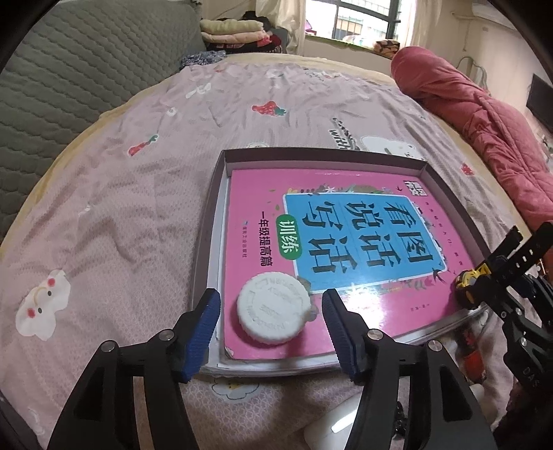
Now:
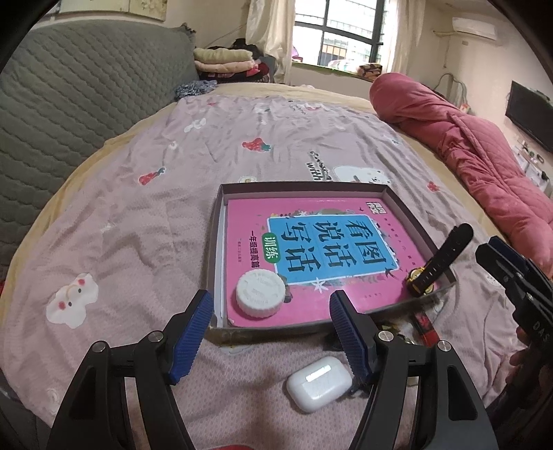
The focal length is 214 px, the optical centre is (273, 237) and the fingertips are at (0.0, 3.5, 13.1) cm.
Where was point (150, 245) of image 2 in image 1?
[129, 232]
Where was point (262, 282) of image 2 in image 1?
[277, 294]
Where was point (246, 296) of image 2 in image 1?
[252, 317]
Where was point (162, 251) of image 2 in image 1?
[143, 240]
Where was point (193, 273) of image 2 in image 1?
[179, 272]
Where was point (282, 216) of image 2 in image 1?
[303, 192]
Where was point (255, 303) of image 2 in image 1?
[266, 328]
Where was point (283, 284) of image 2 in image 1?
[306, 294]
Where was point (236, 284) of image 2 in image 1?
[239, 293]
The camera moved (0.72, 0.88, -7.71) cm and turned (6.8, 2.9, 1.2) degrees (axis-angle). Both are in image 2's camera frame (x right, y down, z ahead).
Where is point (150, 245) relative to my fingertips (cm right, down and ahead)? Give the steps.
Same point in image 1: (129, 232)
Lens distortion: too large to triangulate
Estimated depth ≈ 25.1 cm
Right of the camera ≈ -16.3 cm
Down from the camera ≈ 1.0 cm
Offset = (right, down, depth) − fingertips = (-16.3, 1.0, 25.1) − (0.0, 3.5, 13.1) = (-16.3, -2.5, 12.0) cm
Between the fingers? no
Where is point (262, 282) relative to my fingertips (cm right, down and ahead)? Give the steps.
Same point in image 1: (277, 294)
Lens distortion: small
Without the rotation = (277, 294) rotated by (-6.8, -2.9, -1.2) degrees = (268, 322)
Disparity in y = 322 − 282 = 40 px
Pixels from centre = 322 − 237 = 85 px
Depth = (focal length × move down − pixels from centre × move ahead) / disparity = (214 × 0.88 − 85 × (-7.71)) / 40 = (188.32 − (-655.35)) / 40 = 843.67 / 40 = 21.1 cm
Right of the camera = (x − centre x) × depth / focal length = (262 − 273) × 21.1 / 214 = -1.1 cm
Down from the camera = (y − centre y) × depth / focal length = (282 − 237) × 21.1 / 214 = 4.4 cm
Offset = (right, down, depth) − fingertips = (-1.1, 4.4, 21.1) − (0.0, 3.5, 13.1) = (-1.1, 0.9, 8.0) cm
Between the fingers? no
